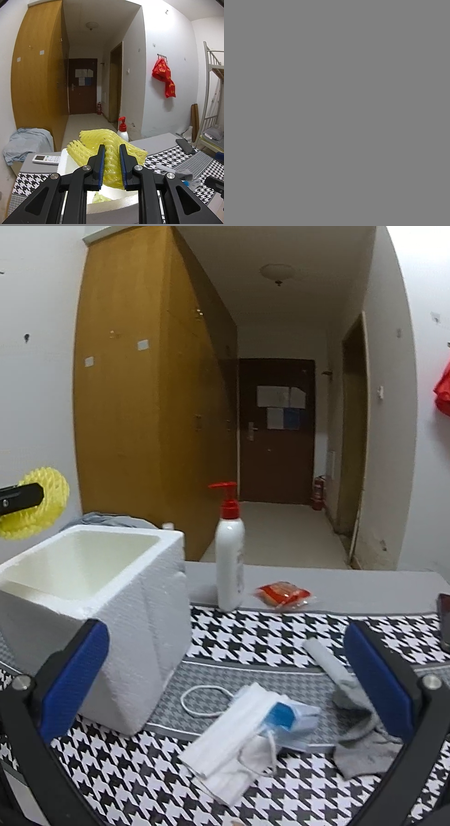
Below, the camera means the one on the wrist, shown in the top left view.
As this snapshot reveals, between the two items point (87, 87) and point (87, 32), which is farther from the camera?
point (87, 87)

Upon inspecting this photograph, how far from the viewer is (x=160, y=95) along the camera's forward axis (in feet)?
4.939

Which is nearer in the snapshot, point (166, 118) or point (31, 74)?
point (31, 74)

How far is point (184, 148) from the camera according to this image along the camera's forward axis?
1.567 ft

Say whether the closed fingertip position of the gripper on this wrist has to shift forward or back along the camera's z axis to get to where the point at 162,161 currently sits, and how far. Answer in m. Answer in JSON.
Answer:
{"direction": "forward", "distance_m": 0.281}

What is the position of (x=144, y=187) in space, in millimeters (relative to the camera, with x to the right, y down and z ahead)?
(20, 45, 50)

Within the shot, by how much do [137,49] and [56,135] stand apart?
1882mm

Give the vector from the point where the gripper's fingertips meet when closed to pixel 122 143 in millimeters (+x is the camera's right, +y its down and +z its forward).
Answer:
(13, -4, 4)

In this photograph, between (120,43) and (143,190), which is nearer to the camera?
(143,190)

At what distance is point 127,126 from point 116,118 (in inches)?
40.21

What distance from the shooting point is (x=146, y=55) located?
1.283m

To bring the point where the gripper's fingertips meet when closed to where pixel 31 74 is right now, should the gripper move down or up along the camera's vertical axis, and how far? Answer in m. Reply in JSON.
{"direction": "up", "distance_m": 0.542}

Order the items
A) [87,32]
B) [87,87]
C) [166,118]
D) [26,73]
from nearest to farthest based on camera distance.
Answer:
[26,73]
[166,118]
[87,32]
[87,87]

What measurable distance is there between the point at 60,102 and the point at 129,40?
1.865 meters

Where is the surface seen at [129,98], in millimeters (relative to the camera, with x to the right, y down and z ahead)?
(308, -243, 1871)

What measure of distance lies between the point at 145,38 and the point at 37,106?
174.0 cm

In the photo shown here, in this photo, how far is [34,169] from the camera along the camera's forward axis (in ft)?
1.026

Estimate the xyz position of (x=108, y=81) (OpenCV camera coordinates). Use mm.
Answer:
(-95, -860, 2934)

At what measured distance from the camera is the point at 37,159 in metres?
0.364

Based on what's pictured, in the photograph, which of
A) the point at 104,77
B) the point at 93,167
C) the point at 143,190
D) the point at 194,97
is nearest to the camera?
the point at 143,190

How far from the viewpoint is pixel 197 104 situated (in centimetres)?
190.8

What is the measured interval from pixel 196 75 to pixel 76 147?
8.760ft

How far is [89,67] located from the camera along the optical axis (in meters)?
3.550

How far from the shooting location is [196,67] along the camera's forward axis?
1685mm

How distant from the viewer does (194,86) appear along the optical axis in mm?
1779

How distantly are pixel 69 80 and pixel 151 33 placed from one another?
3071 millimetres

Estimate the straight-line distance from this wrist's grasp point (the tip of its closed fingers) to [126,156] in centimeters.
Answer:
4.1
